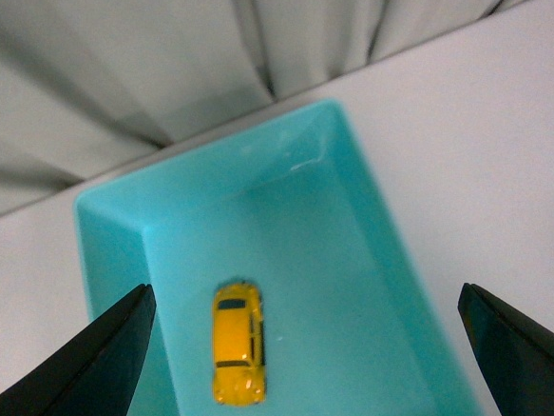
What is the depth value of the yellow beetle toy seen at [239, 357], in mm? About 315 mm from the camera.
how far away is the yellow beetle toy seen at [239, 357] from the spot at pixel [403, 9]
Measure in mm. About 337 mm apart.
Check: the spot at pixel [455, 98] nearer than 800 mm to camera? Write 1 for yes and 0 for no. 1
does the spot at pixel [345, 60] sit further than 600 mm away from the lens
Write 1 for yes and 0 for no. 0
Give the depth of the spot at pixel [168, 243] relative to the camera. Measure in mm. Its depth is about 397 mm.
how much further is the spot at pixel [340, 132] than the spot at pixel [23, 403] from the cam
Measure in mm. Roughly 273 mm farther from the camera.
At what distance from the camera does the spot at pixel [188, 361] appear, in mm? That's 357 mm.
